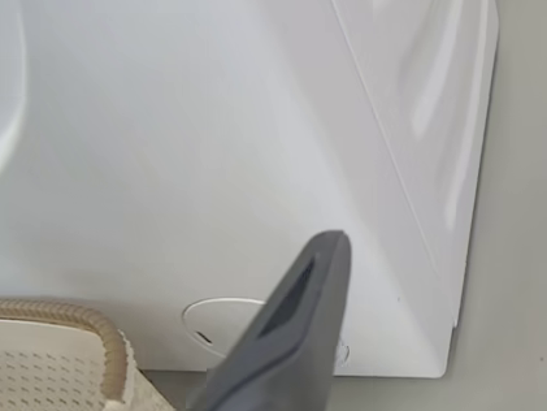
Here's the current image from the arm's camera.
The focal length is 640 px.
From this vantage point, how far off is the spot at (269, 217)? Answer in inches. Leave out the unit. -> 12.5
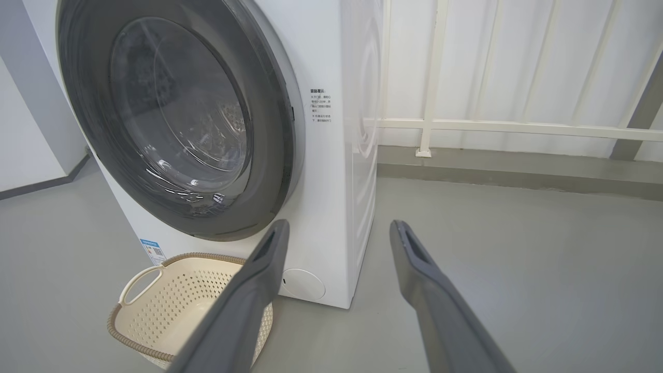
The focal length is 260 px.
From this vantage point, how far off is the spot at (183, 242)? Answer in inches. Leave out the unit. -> 23.7
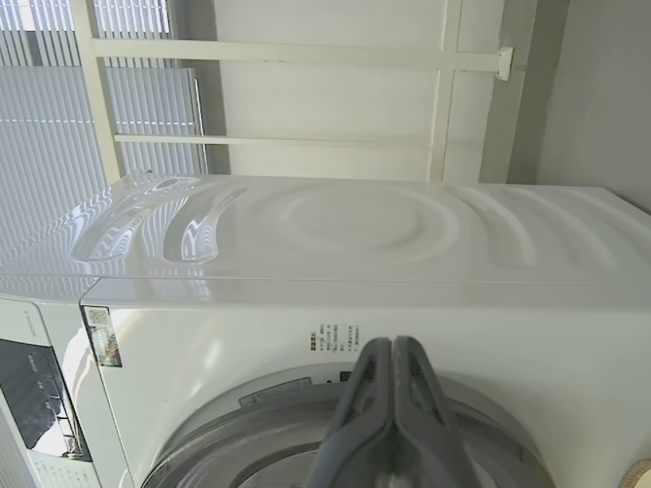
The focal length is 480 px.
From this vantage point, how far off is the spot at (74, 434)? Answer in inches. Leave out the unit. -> 19.8
